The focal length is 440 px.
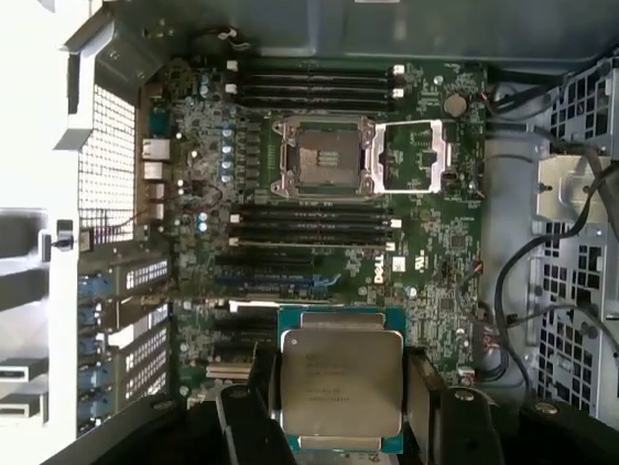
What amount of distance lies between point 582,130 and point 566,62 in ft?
0.261

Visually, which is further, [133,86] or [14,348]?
[14,348]

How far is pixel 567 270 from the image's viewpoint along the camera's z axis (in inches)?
14.71

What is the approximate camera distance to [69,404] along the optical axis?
0.844 feet

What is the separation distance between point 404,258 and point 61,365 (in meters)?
0.284

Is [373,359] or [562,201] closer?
[373,359]

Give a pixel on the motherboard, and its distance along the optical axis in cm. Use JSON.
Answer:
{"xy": [440, 257], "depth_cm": 40.5}

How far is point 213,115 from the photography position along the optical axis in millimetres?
399

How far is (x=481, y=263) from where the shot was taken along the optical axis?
0.391 metres

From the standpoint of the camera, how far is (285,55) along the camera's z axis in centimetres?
39.4

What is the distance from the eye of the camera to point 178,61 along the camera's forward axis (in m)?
0.394

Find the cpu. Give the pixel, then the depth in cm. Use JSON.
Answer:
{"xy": [340, 389], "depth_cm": 15.4}

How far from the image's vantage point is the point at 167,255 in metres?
0.398

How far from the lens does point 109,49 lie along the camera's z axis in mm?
271

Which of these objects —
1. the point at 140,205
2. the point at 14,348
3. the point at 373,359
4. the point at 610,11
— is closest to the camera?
the point at 373,359

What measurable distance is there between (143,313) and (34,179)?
0.200 metres

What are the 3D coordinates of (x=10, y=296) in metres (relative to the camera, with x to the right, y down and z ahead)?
(-0.268, 0.058, 0.385)

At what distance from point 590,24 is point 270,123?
25.9 centimetres

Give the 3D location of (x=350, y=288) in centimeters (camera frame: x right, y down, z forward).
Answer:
(3.8, 5.2, 40.5)
